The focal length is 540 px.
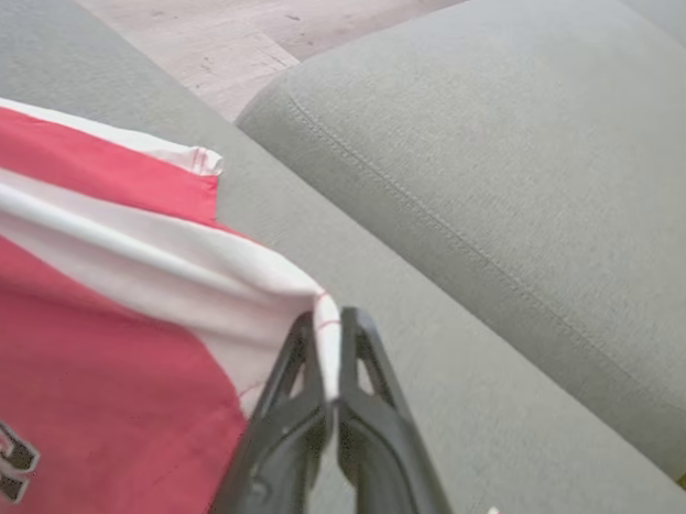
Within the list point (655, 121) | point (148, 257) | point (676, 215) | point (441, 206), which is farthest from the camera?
point (655, 121)

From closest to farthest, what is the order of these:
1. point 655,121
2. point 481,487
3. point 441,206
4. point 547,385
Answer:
1. point 481,487
2. point 547,385
3. point 441,206
4. point 655,121

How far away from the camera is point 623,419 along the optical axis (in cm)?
47.2

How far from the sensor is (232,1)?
4.326ft

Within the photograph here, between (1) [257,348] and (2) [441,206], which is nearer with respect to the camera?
(1) [257,348]

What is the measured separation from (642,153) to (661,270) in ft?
0.67

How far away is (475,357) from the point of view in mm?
355

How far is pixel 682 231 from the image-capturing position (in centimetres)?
61.2

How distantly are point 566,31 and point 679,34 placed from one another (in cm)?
58.4

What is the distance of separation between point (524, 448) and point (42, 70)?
0.39 meters

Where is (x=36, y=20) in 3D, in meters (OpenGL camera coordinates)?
(-0.227, 0.176, -0.399)

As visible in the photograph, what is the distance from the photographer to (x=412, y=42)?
66.7cm

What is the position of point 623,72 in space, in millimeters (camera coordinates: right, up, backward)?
(430, 283, -854)

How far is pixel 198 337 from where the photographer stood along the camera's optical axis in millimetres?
113

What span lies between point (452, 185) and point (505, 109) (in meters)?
0.16

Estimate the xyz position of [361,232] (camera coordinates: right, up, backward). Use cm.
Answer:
(1.4, 1.7, -40.1)

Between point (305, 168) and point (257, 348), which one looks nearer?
point (257, 348)

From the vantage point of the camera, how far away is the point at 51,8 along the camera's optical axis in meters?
0.42

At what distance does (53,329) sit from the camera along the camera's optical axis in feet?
0.38

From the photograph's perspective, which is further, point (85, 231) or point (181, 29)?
point (181, 29)

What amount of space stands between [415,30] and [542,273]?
381 mm

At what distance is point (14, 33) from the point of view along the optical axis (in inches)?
14.68
